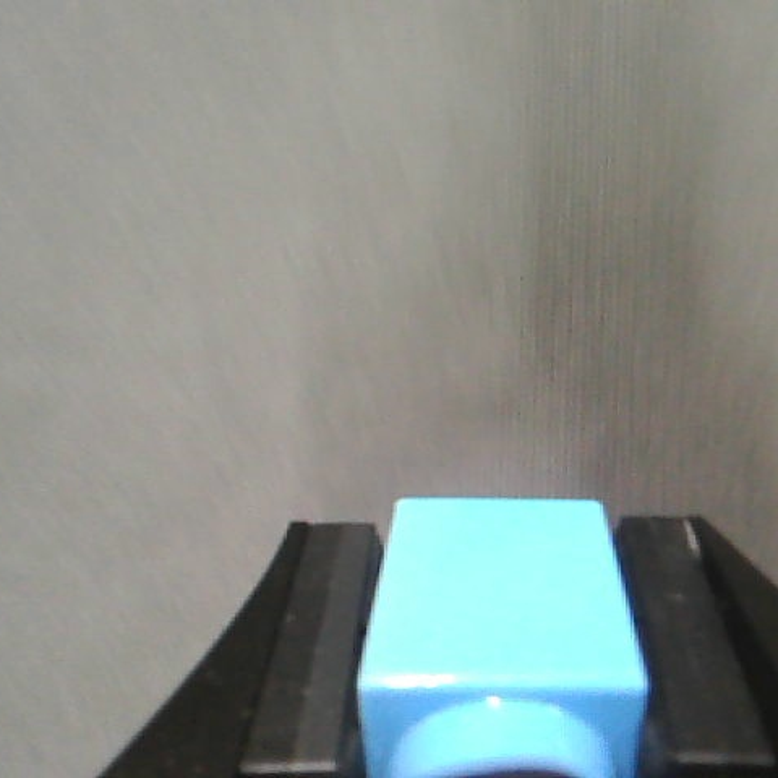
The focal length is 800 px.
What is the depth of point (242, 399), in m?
0.249
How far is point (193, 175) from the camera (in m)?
0.256
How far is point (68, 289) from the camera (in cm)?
25.8
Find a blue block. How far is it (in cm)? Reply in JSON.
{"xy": [503, 657], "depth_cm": 7.8}
